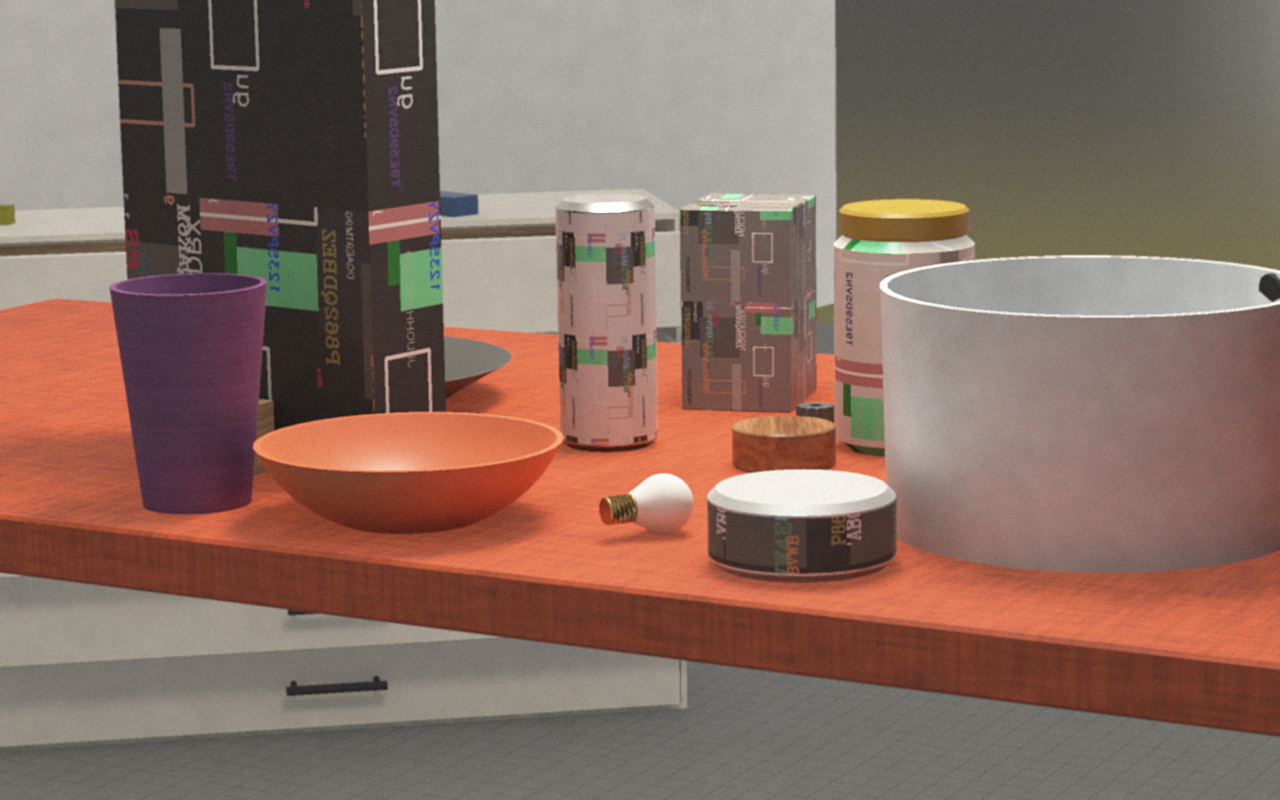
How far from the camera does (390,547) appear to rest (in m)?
1.446

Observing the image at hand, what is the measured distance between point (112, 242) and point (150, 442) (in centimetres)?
209.4

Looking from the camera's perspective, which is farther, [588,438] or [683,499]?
[588,438]

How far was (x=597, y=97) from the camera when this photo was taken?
5980 mm

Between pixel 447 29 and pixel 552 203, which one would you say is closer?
pixel 552 203

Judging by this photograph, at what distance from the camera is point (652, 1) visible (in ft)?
20.019

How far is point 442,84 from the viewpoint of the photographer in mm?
5587

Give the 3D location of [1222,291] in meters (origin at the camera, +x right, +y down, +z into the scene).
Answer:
(0.284, -0.053, 1.515)

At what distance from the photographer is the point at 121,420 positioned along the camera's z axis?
177.7cm

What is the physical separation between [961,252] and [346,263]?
1.052 ft

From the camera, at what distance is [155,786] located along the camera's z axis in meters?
3.363

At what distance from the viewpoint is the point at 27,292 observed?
3.311 metres

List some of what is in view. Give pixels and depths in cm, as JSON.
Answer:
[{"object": "box", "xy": [748, 302], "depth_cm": 176.1}, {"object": "bulb", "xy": [651, 505], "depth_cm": 145.0}]

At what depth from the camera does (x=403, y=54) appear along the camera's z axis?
1.574 metres

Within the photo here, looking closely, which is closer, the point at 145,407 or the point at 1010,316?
the point at 1010,316

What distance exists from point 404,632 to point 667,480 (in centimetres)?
203.3

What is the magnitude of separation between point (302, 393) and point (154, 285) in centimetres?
10.3

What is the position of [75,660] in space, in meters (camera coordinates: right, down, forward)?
(-0.618, 0.285, 3.399)
